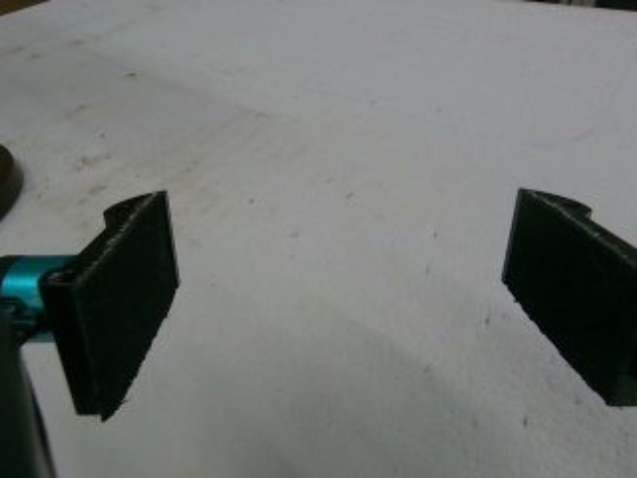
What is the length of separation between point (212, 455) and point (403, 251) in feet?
0.32

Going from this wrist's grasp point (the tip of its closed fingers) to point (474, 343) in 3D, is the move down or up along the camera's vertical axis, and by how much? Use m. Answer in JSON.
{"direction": "down", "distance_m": 0.025}

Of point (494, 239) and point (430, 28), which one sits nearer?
point (494, 239)

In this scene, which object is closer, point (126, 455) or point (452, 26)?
point (126, 455)

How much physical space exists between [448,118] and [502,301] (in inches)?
4.76

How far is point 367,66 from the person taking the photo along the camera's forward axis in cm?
28.9

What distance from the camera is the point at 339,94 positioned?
26.3cm

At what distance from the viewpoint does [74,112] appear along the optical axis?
0.912 feet

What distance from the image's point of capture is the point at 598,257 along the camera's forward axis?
0.08m

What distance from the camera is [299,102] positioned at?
26.0cm

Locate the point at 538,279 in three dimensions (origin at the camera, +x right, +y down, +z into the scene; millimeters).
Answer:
(48, 9, 95)

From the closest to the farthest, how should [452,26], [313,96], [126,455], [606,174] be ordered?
[126,455], [606,174], [313,96], [452,26]

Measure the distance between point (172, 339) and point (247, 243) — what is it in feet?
0.16

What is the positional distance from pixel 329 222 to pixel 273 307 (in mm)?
48

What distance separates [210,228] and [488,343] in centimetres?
11.8

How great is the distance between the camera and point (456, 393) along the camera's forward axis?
0.417ft

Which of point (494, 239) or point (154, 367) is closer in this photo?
point (154, 367)

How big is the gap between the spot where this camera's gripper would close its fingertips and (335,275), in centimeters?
5.0

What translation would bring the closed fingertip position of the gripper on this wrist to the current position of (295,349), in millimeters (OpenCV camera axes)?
(-13, 28, 28)

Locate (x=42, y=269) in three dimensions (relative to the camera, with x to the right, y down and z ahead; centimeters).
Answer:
(-4.9, 0.6, 7.5)

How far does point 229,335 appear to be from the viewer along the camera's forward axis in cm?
14.7

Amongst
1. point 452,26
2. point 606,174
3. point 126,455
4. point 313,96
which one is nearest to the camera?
point 126,455

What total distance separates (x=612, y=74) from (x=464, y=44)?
93 mm

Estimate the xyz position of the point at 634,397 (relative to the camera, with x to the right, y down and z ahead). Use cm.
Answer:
(5.3, 2.7, 7.4)

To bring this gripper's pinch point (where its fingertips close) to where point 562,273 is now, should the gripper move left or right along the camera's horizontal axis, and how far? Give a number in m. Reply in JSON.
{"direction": "right", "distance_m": 0.043}

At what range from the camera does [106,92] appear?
0.971ft

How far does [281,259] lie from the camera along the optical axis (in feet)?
0.56
